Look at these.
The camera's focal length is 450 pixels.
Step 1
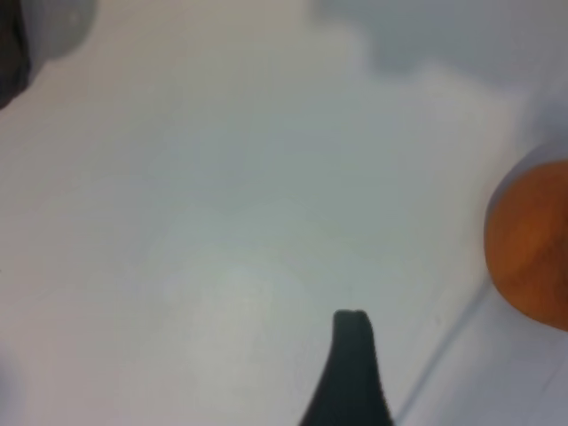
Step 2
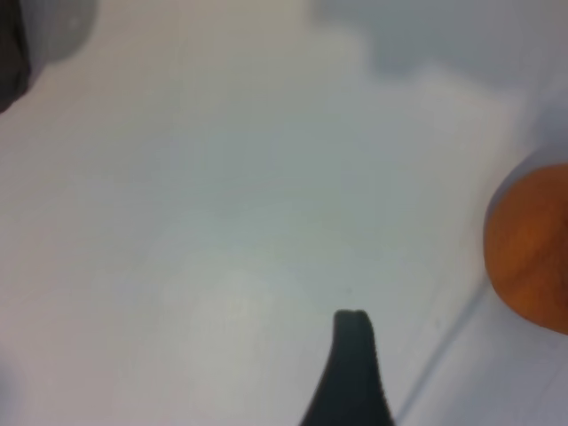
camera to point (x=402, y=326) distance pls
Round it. 26cm
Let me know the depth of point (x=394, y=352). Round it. 27cm
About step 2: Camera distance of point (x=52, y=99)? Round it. 26cm
